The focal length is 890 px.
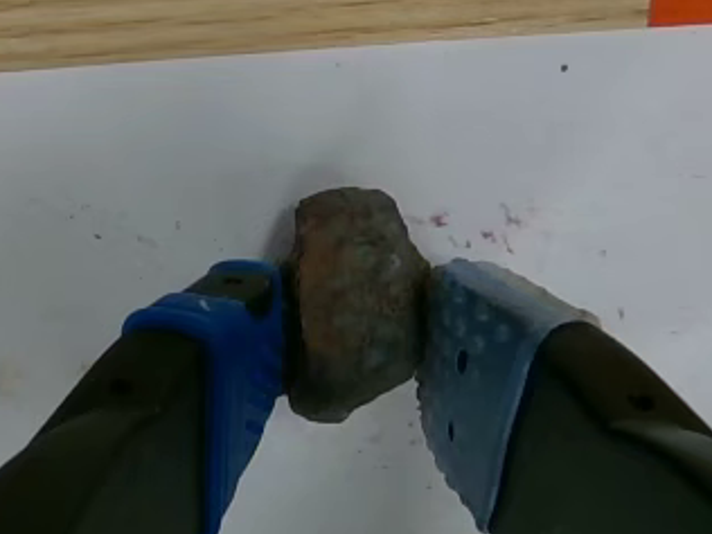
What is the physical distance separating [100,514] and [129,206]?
4.6 centimetres

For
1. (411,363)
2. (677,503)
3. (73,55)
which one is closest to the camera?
(677,503)

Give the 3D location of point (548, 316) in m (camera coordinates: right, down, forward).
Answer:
(0.023, 0.006, 0.112)

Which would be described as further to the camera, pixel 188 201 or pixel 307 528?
pixel 307 528

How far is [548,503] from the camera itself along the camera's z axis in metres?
0.108

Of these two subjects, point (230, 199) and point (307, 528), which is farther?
point (307, 528)

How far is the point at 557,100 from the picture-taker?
4.53 inches

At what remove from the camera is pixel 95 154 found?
0.111m

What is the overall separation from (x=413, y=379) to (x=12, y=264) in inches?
2.47

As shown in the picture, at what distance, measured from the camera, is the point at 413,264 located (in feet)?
0.399

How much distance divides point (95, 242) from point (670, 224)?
77 millimetres

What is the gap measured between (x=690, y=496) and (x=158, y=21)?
7.8 centimetres

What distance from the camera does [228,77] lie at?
0.359 ft

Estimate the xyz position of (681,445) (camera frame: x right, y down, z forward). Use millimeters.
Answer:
(32, 18, 92)

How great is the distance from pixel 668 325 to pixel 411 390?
0.121ft

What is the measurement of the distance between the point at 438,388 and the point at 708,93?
0.172 ft

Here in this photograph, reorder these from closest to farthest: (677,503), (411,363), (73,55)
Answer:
1. (677,503)
2. (73,55)
3. (411,363)

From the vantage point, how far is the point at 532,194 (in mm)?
120

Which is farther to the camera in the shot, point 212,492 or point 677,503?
point 212,492

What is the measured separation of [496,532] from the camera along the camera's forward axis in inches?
4.81

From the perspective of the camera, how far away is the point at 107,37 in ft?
0.348

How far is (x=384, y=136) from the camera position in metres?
0.115

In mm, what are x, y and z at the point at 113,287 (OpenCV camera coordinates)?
(-33, 3, 119)
